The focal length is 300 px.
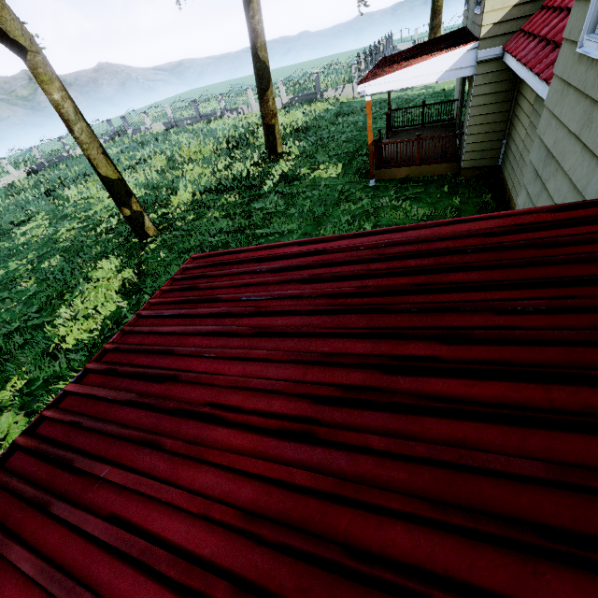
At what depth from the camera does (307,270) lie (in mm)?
2141

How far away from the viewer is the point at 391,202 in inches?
387

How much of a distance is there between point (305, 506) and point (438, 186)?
10924 millimetres

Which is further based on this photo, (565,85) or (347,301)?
(565,85)

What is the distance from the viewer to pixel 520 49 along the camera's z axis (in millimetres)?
6305

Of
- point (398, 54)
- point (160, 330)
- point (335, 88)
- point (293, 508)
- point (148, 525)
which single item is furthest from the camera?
point (335, 88)

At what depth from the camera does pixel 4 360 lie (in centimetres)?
779

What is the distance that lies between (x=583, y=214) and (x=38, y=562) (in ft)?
9.83

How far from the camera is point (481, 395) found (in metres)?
1.10

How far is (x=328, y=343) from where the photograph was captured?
5.07ft

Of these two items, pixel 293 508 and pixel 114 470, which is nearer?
pixel 293 508

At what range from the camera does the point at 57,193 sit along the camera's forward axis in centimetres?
1986

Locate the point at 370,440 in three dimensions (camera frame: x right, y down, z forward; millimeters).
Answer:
(261, 518, 1094)

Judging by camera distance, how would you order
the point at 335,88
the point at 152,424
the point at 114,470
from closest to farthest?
1. the point at 114,470
2. the point at 152,424
3. the point at 335,88

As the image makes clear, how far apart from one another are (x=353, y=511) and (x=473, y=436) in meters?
0.47

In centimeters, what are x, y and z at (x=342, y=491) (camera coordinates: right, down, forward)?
(15, 64, 100)

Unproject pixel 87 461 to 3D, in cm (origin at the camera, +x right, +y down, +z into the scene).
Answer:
(-104, 79, 146)

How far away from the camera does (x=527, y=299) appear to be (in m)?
1.34

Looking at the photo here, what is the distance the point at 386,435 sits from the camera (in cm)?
110

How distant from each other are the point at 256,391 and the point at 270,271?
3.52ft

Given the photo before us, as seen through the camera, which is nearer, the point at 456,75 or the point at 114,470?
the point at 114,470

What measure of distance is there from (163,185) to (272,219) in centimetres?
874

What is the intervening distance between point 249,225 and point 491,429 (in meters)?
10.5
